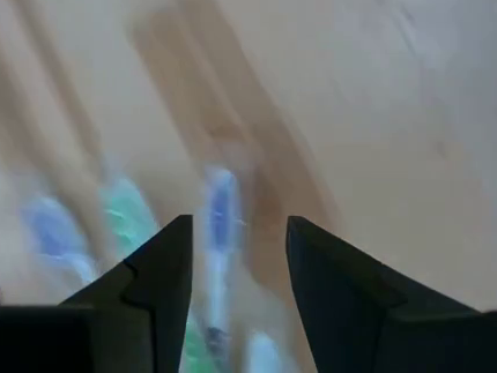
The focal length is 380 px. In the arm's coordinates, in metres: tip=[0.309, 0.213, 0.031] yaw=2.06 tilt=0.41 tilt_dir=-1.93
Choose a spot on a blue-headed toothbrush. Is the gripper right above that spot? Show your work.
Blue-headed toothbrush: pixel (221, 229)
Where the gripper would land: (258, 207)
Error right in the picture ≈ -0.015 m
Error up in the picture ≈ -0.009 m
Picture right, in the arm's axes = (cos(yaw), sin(yaw)) = (cos(2.06), sin(2.06)) = (-0.470, 0.883)
Picture up, in the arm's axes = (-sin(yaw), cos(yaw)) = (-0.883, -0.470)
Move = error right · picture right + error up · picture up = -0.015 · (-0.470, 0.883) + (-0.009) · (-0.883, -0.470) = (0.015, -0.009) m
Goal = tip + move = (0.309, 0.213) + (0.015, -0.009) = (0.324, 0.204) m
Distance to move = √(0.015² + (-0.009)²) = 0.017 m
Lined up (within 0.02 m)? 0.017 < 0.02, so yes
